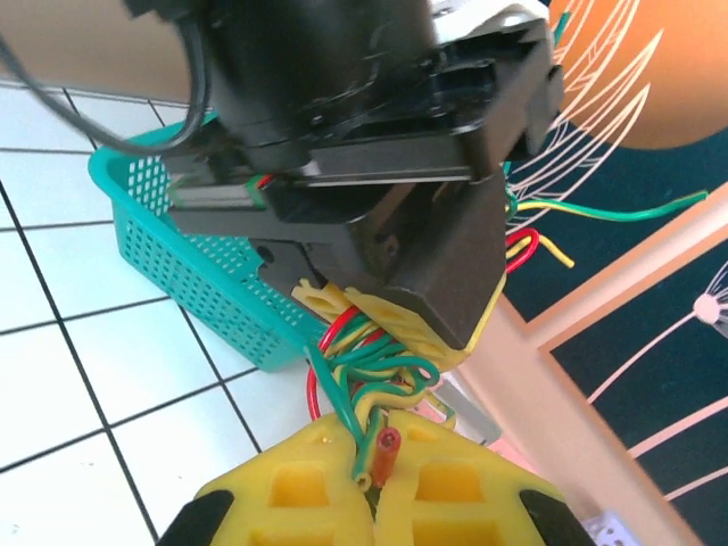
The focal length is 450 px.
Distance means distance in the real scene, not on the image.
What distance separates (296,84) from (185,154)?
1.62 inches

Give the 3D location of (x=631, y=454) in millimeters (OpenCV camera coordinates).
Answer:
(312, 205, 517)

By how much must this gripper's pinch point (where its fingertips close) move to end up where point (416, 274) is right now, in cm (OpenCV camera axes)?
(1.0, -3.5, 1.1)

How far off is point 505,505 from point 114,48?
71.6 centimetres

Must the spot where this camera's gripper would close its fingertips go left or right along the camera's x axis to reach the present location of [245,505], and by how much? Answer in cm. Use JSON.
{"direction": "left", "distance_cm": 1.8}

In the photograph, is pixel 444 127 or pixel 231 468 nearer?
pixel 444 127

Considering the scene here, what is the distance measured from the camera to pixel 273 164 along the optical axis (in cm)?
9.7

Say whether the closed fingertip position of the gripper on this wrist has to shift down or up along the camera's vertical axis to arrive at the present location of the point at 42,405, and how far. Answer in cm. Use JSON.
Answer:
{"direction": "down", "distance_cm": 5.8}

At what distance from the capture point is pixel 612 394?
52.0 cm

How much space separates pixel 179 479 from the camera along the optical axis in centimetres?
34.2

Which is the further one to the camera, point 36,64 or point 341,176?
point 36,64

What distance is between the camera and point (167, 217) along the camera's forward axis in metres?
0.477

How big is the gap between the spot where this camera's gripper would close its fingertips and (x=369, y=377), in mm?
24

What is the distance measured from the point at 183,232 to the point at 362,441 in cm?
8.3

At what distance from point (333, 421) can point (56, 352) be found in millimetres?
351

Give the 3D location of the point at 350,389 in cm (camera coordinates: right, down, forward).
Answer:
(-0.3, 2.7, 10.9)

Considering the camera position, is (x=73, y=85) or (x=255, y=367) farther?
(x=73, y=85)

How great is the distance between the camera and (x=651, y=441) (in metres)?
0.502

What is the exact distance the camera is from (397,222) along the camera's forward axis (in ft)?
0.334

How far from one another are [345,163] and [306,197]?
21 millimetres

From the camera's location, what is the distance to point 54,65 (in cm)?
53.7

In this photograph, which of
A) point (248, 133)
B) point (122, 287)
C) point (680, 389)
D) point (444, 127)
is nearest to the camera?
point (444, 127)

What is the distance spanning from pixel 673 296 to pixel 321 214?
1.638ft

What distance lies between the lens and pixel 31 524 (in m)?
0.279

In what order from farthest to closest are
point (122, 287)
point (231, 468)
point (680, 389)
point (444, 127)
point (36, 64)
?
1. point (36, 64)
2. point (680, 389)
3. point (122, 287)
4. point (231, 468)
5. point (444, 127)

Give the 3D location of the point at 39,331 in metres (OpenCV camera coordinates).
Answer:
(-0.255, 0.042, 0.350)

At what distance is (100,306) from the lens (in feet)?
1.279
